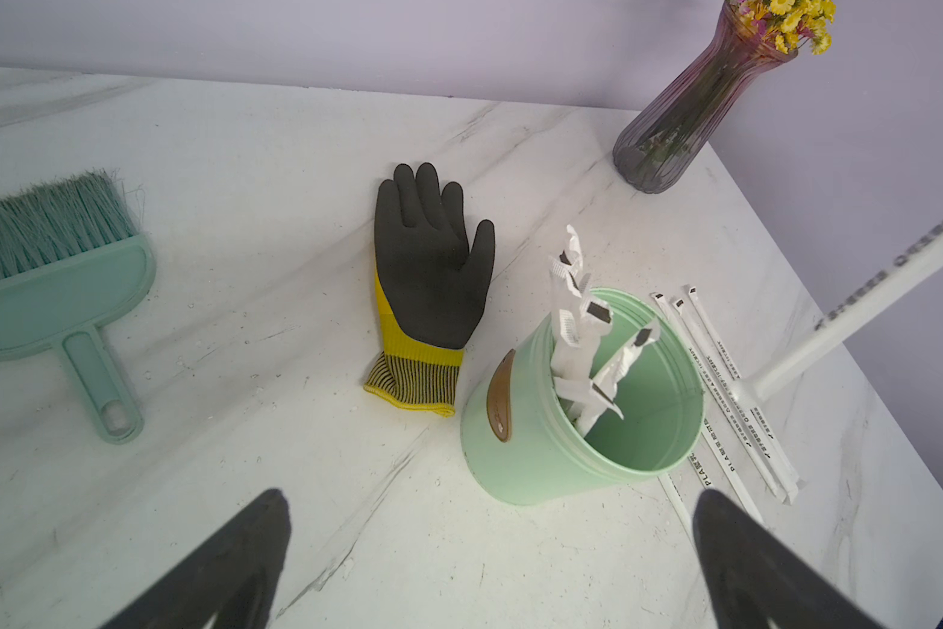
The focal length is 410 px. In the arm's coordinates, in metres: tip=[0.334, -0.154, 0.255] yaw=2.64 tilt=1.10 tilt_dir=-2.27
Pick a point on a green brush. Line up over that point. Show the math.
Green brush: at (34, 276)
Where the gripper would land: (376, 555)
Error right in the image ≈ -0.251 m
Error up in the image ≈ 0.148 m
Image right, in the arm's axes = (cos(yaw), sin(yaw)) = (cos(2.64), sin(2.64)) = (-0.877, 0.481)
Image up, in the arm's axes = (-sin(yaw), cos(yaw)) = (-0.481, -0.877)
Move = error right × image right + error up × image up = -0.251 × (-0.877, 0.481) + 0.148 × (-0.481, -0.877) = (0.149, -0.251) m
New position = tip + move = (0.334, -0.154) + (0.149, -0.251) = (0.483, -0.405) m
Distance to move = √(0.149² + (-0.251)²) = 0.292 m
Lined up already (within 0.02 m)? 0.292 ≥ 0.02, so no
